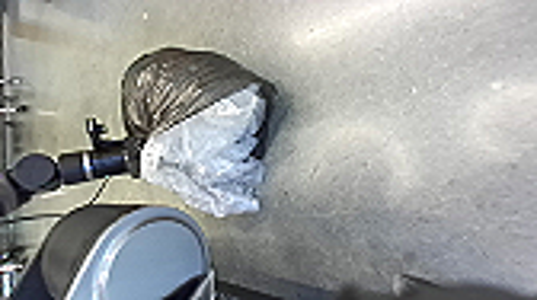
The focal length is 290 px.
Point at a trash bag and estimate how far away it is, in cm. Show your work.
Position in the image: (186, 84)
Edge pixels: (183, 198), (202, 53)
Size in pixels = √((202 − 183)² + (198 − 53)²) = 146 px
Physical size ≈ 24.2 cm
Depth = focal length × physical size ÷ size in pixels = 290 × 24.2 ÷ 146 = 48.1 cm
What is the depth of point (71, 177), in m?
0.530
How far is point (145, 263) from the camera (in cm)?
26.8
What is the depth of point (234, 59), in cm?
63.3
